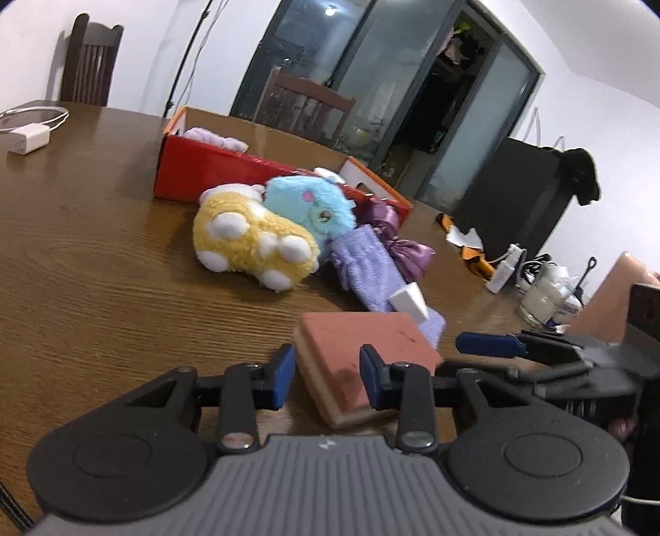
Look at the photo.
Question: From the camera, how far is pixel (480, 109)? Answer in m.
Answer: 2.17 m

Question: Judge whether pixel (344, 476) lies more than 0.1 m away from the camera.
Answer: nope

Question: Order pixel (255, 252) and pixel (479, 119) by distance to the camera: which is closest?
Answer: pixel (255, 252)

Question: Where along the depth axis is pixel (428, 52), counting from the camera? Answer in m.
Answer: 1.80 m

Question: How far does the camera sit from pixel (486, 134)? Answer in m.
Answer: 2.33 m

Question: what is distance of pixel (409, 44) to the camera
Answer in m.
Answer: 1.76 m

